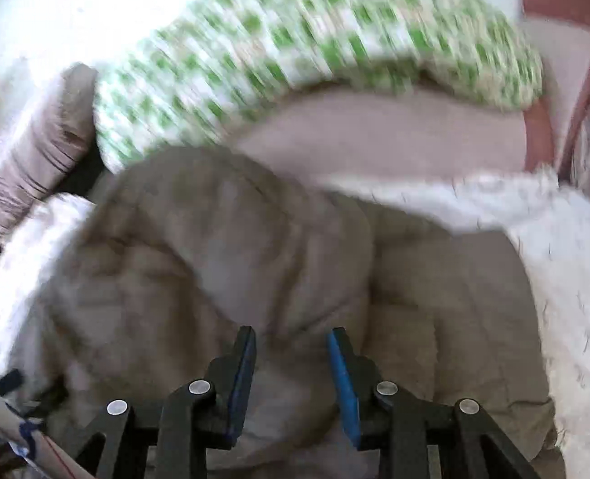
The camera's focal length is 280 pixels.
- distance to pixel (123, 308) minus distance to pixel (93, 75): -33.0 centimeters.
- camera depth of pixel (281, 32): 24.4 centimeters.
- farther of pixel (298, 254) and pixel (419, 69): Pixel (419, 69).
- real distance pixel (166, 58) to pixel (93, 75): 40.0 centimeters.
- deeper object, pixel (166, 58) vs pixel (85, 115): Pixel (85, 115).
